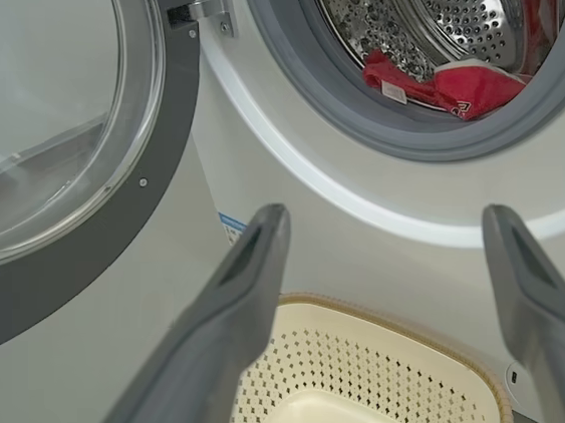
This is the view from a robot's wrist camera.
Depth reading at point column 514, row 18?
Roughly 62.9 centimetres

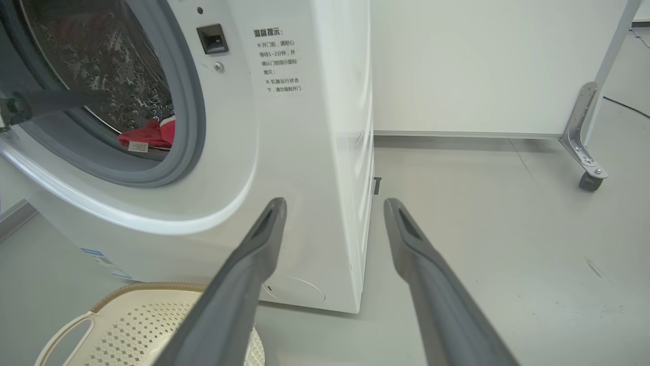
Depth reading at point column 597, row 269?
Roughly 43.9 centimetres

